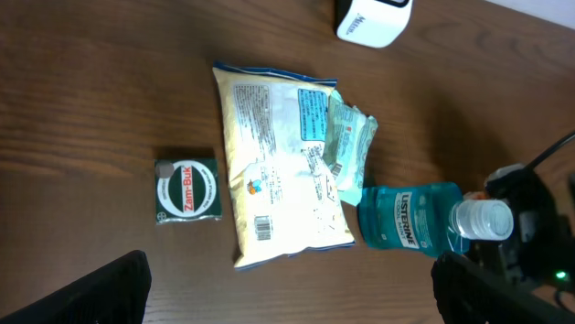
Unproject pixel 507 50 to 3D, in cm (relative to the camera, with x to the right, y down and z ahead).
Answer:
(41.3, -20.8, 55.0)

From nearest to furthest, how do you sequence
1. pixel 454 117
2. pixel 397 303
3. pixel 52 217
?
pixel 52 217
pixel 397 303
pixel 454 117

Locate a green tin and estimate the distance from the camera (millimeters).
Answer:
(186, 190), 291 millimeters

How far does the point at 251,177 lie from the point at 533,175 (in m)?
0.308

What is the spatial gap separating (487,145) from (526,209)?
0.212m

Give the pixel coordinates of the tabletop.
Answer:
[103,108]

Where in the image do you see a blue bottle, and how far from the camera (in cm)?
(409,218), 29.6 cm

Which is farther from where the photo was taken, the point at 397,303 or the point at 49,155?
the point at 397,303

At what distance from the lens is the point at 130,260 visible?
0.084 m

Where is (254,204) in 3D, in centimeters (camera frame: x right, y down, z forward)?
(-3.4, 4.4, 30.5)

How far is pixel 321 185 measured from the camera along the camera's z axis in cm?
30.3

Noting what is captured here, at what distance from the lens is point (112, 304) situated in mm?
76

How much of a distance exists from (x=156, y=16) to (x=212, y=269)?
0.944 feet

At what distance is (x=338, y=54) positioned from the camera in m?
0.413

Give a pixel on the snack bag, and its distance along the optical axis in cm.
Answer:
(277, 163), 30.3 cm

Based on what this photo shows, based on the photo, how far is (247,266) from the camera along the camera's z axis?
1.045 feet

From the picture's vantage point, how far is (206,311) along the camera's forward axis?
302mm

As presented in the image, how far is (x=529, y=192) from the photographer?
1.026ft

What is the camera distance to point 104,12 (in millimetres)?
317

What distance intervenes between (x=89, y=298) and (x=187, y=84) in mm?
300

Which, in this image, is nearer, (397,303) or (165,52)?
(165,52)
